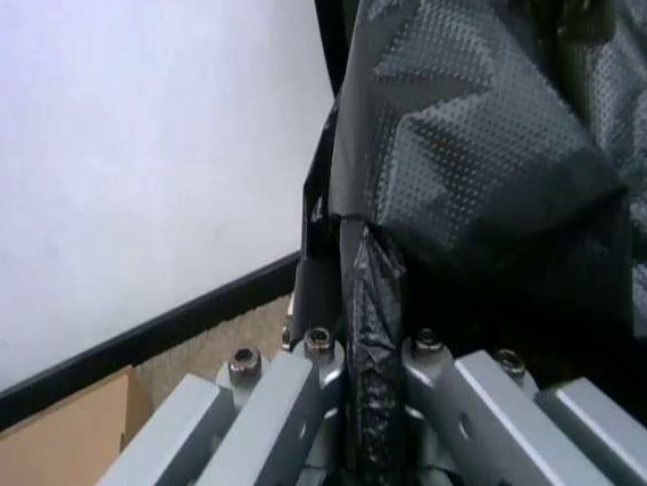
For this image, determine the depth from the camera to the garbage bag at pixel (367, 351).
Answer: 95 mm
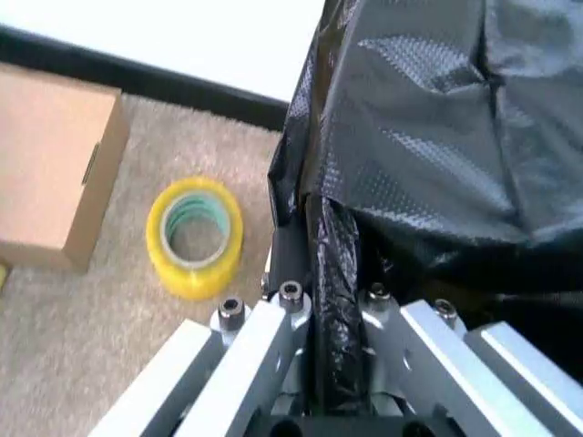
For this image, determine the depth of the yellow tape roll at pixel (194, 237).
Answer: 421 mm
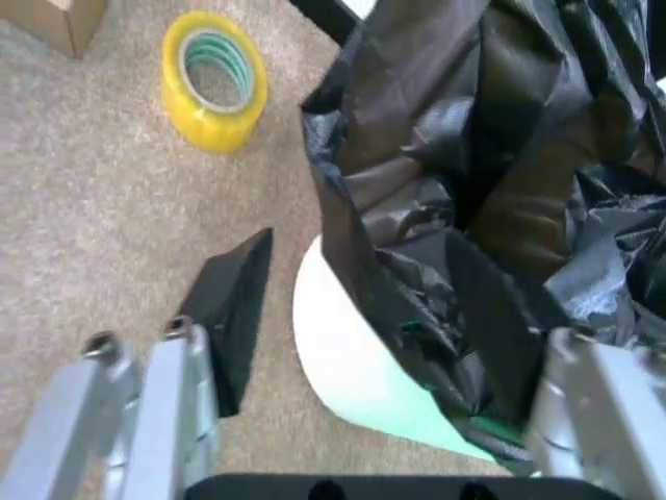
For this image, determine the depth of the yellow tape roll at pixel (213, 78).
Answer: 441 mm
